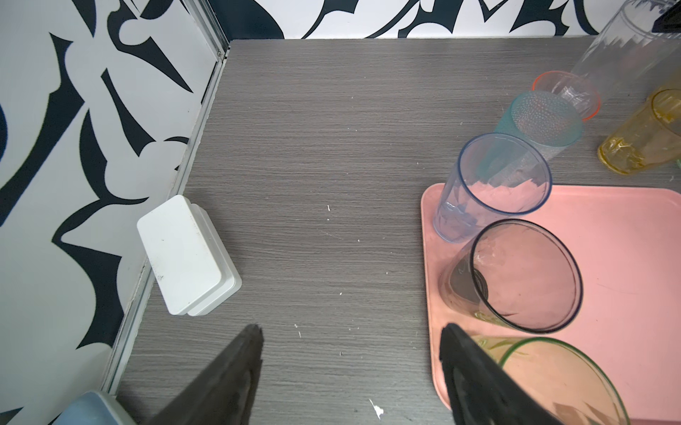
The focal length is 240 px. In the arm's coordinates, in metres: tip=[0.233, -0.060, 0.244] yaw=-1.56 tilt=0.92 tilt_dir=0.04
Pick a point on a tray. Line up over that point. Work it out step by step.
Tray: at (607, 258)
Spot straight below the gripper: (354, 331)
Error right in the image ≈ 0.346 m
Error up in the image ≈ 0.078 m
Image right, in the arm's axes = (cos(yaw), sin(yaw)) = (cos(-1.56), sin(-1.56)) = (0.011, -1.000)
Image up, in the arm's axes = (-sin(yaw), cos(yaw)) = (1.000, 0.011)
Move = error right · image right + error up · image up = 0.346 · (0.011, -1.000) + 0.078 · (1.000, 0.011) = (0.082, -0.345) m
Goal = tip + move = (0.233, -0.060) + (0.082, -0.345) = (0.315, -0.405) m
Distance to move = √(0.082² + (-0.345)²) = 0.355 m
Lined up to begin with (within 0.02 m)? 0.355 ≥ 0.02, so no
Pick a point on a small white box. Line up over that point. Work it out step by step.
Small white box: at (188, 253)
Spot straight below the gripper: (354, 331)
Error right in the image ≈ -0.205 m
Error up in the image ≈ 0.084 m
Image right, in the arm's axes = (cos(yaw), sin(yaw)) = (cos(-1.56), sin(-1.56)) = (0.011, -1.000)
Image up, in the arm's axes = (-sin(yaw), cos(yaw)) = (1.000, 0.011)
Move = error right · image right + error up · image up = -0.205 · (0.011, -1.000) + 0.084 · (1.000, 0.011) = (0.082, 0.206) m
Goal = tip + move = (0.233, -0.060) + (0.082, 0.206) = (0.315, 0.146) m
Distance to move = √(0.082² + 0.206²) = 0.222 m
Lined up to begin with (within 0.02 m)? 0.222 ≥ 0.02, so no
